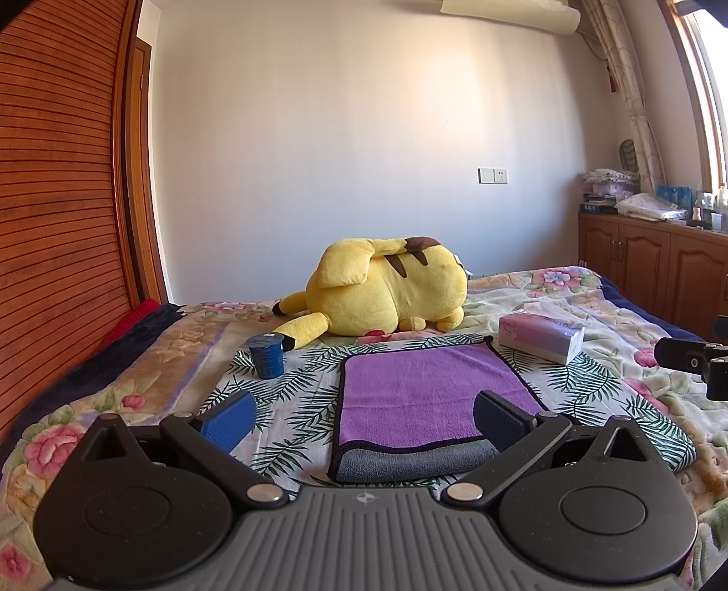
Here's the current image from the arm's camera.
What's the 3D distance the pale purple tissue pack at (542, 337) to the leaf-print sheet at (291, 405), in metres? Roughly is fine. 0.43
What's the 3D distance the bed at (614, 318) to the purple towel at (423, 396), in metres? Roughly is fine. 0.61
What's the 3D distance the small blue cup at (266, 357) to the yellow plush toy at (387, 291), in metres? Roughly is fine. 0.32
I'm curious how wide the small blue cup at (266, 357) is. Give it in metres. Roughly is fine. 0.05
